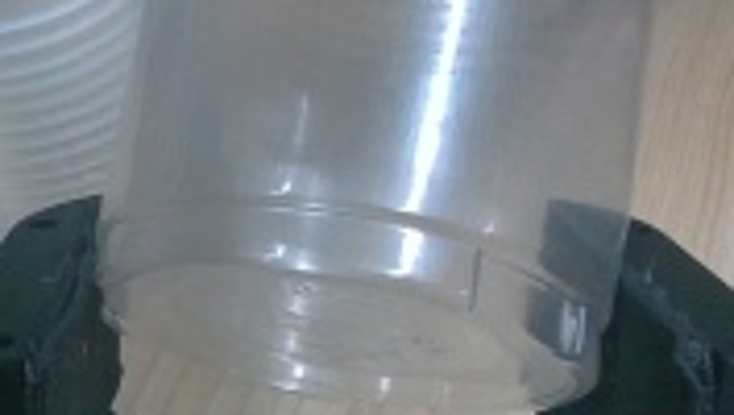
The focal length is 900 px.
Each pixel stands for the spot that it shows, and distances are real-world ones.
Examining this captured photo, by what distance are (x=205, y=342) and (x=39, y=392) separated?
24 millimetres

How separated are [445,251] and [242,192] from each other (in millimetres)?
18

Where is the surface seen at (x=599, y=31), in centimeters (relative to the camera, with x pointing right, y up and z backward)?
(2.1, 1.6, -8.9)

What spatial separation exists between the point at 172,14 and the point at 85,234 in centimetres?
2.7

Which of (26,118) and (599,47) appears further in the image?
(26,118)

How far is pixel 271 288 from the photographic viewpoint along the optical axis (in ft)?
0.269

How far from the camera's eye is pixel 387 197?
7.9cm

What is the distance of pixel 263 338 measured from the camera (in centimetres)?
9.2

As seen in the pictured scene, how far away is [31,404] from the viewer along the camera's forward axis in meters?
0.071

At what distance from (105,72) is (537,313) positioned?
106mm

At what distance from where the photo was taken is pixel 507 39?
0.083 m

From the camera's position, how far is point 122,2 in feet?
0.516

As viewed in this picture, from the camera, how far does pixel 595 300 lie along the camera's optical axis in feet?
0.297

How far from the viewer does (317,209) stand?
78 millimetres

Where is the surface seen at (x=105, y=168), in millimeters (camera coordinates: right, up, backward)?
(-54, 8, -182)

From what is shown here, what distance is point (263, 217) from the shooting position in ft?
0.256

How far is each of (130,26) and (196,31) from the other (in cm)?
8.2

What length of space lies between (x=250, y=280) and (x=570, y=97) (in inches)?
1.34

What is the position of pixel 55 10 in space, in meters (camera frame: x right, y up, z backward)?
(-0.052, 0.033, -0.147)

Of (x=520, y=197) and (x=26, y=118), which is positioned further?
(x=26, y=118)
